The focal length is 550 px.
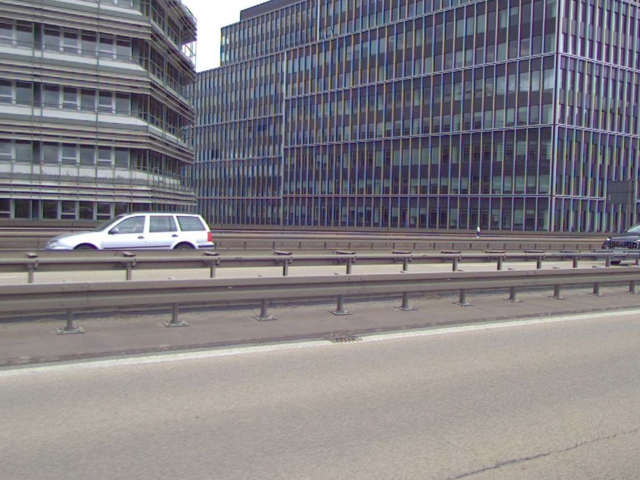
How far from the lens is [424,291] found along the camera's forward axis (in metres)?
10.5

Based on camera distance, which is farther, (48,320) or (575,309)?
(575,309)

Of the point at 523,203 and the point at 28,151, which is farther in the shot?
the point at 523,203

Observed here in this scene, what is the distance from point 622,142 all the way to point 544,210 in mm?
16703

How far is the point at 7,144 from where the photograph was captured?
40843mm

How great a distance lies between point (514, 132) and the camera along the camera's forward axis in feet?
235

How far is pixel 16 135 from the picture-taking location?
41118mm

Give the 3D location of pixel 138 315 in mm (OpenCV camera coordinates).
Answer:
(-2483, 996, 7509)

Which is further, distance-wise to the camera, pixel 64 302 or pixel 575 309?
pixel 575 309

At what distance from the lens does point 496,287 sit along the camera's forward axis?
11480mm

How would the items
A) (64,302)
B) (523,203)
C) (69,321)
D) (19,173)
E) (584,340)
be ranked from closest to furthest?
(64,302) < (69,321) < (584,340) < (19,173) < (523,203)

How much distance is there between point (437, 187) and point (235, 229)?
6674cm

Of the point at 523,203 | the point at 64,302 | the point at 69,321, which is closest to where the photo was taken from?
the point at 64,302

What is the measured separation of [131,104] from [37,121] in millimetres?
7348

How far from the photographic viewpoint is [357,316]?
8274mm

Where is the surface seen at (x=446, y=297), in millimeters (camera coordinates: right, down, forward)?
(2300, 1017, 10132)

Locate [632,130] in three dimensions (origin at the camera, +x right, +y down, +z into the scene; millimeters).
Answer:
(42710, -14444, 75989)

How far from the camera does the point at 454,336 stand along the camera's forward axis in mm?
7489

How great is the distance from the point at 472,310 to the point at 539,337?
169 centimetres

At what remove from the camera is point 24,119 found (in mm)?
40065

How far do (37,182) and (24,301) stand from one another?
39.1 metres

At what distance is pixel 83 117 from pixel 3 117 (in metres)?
5.47

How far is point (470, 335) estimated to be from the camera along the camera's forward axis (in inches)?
297
